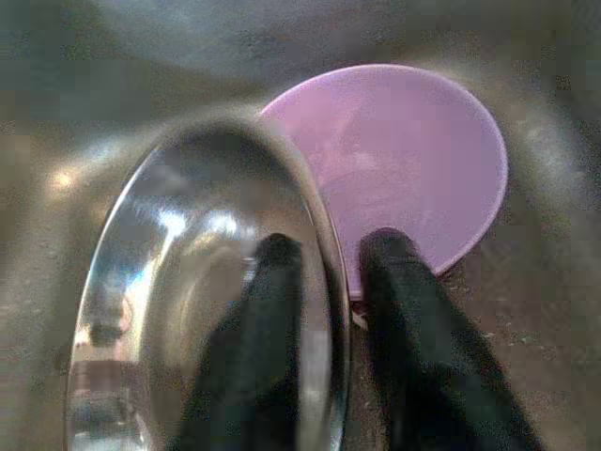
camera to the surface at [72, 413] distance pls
The surface at [72, 413] sits about 15.7 cm away.
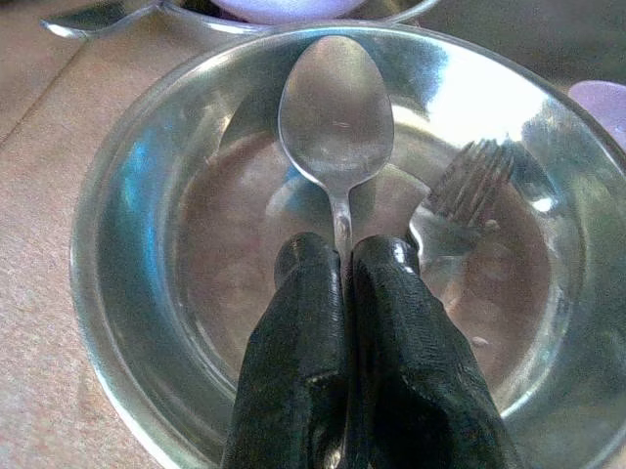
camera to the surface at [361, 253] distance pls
The surface at [361, 253] sits about 9.2 cm away.
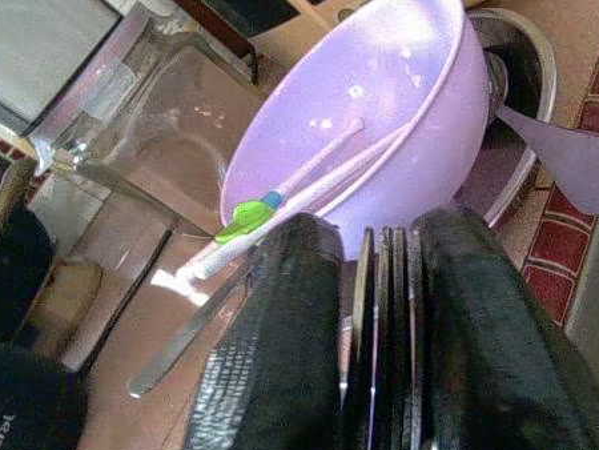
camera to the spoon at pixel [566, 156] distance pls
The spoon at pixel [566, 156] sits about 14.6 cm away.
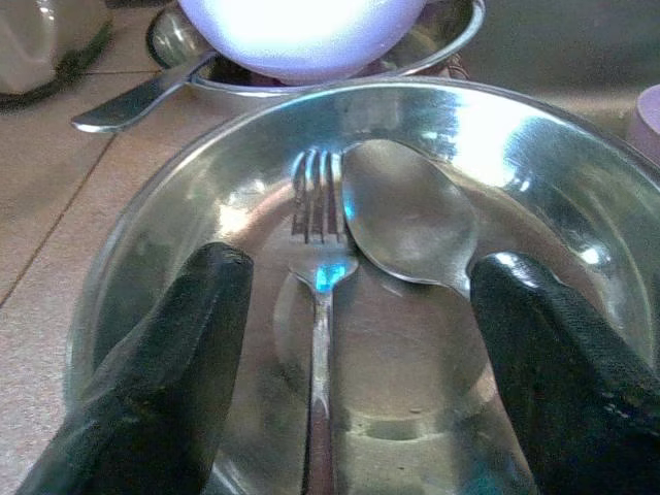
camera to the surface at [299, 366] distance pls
The surface at [299, 366] sits about 12.5 cm away.
